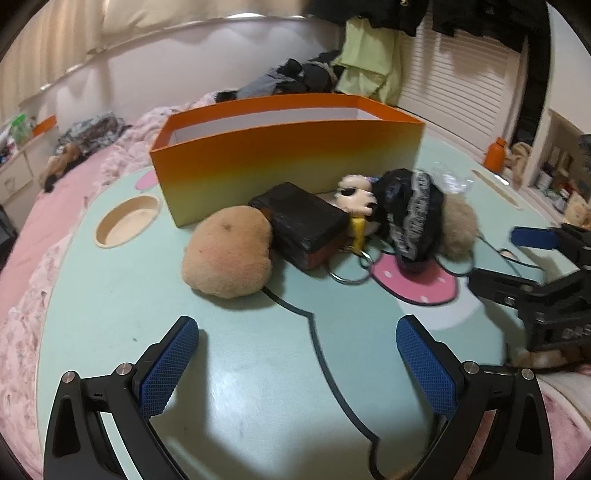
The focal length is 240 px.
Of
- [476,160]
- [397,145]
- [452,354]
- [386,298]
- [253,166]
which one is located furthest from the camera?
[476,160]

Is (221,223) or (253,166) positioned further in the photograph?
(253,166)

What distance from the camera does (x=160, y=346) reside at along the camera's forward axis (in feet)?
0.25

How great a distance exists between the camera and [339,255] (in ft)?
0.49

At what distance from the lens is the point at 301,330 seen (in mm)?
113

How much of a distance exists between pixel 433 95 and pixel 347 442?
1110mm

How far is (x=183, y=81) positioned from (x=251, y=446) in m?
1.45

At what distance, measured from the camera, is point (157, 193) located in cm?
21.0

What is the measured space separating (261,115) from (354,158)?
0.428 ft

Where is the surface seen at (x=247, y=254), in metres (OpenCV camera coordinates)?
(-0.023, 0.007, 0.111)

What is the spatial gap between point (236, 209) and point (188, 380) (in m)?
0.10

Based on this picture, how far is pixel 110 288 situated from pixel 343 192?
0.578 ft

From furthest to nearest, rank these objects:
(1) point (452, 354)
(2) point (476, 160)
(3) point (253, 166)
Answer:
1. (2) point (476, 160)
2. (3) point (253, 166)
3. (1) point (452, 354)

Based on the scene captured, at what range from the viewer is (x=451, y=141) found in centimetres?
74.0

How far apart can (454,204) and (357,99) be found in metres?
0.20

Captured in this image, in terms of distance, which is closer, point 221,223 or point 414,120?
point 221,223

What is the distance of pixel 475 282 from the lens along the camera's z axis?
0.388 ft

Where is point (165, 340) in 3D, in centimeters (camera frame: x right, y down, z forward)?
(-5.4, 4.1, 8.0)

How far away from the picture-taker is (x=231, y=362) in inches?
3.92

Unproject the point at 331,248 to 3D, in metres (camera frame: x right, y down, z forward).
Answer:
(0.022, 0.005, 0.138)

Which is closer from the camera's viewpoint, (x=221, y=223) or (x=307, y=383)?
(x=307, y=383)

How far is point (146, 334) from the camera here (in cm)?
10.6

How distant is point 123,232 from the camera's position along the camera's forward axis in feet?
0.59
